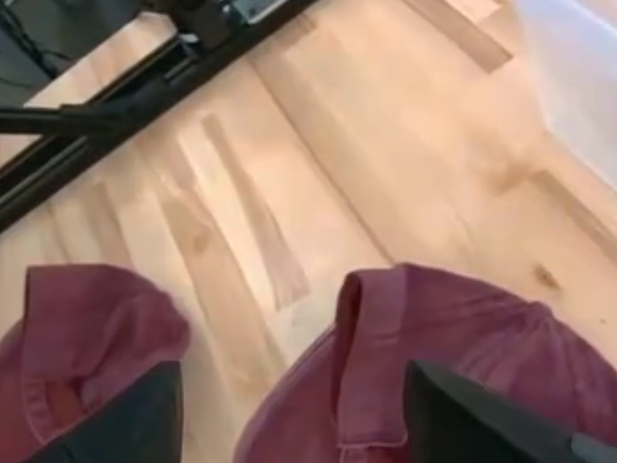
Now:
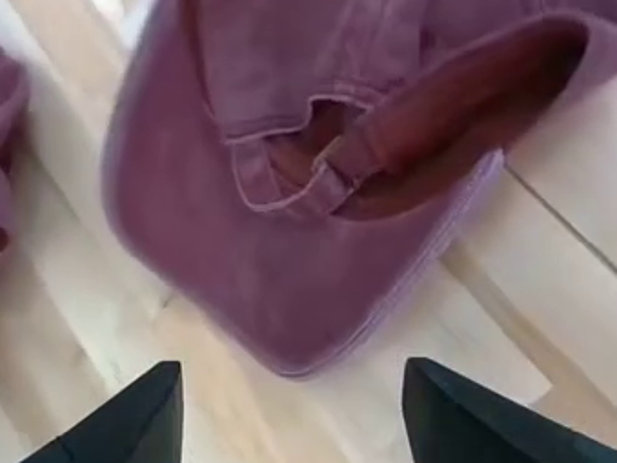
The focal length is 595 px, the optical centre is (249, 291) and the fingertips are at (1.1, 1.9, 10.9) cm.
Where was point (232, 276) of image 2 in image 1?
out of view
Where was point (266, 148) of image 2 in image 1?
[367, 456]
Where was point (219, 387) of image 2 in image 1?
out of view
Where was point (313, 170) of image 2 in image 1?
out of view
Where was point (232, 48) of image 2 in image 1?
[362, 384]
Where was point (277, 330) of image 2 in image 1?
out of view
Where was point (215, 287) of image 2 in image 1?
out of view
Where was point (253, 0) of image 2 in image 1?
[384, 357]
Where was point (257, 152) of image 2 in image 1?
[360, 457]
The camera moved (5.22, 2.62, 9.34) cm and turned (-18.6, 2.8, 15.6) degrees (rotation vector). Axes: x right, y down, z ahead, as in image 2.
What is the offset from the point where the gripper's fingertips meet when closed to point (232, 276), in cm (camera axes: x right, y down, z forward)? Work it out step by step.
Match in image 1: out of view, so can't triangulate
Estimated depth ≈ 27.7 cm
Right of the camera = (x − centre x) × depth ÷ focal length = (232 − 249) × 27.7 ÷ 595 = -0.8 cm
Down from the camera = (y − centre y) × depth ÷ focal length = (276 − 291) × 27.7 ÷ 595 = -0.7 cm
Offset = (right, down, depth) − fingertips = (-0.8, -0.7, 27.7) − (1.1, 1.9, 10.9) = (-1.9, -2.6, 16.8) cm
If I closed now, would that point be between the fingertips? no
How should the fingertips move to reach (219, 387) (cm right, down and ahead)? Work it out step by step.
Match in image 1: out of view, so can't triangulate
Estimated depth ≈ 29.7 cm
Right of the camera = (x − centre x) × depth ÷ focal length = (219 − 249) × 29.7 ÷ 595 = -1.5 cm
Down from the camera = (y − centre y) × depth ÷ focal length = (387 − 291) × 29.7 ÷ 595 = 4.8 cm
Offset = (right, down, depth) − fingertips = (-1.5, 4.8, 29.7) − (1.1, 1.9, 10.9) = (-2.6, 2.9, 18.8) cm
If I closed now, would that point be between the fingertips? no
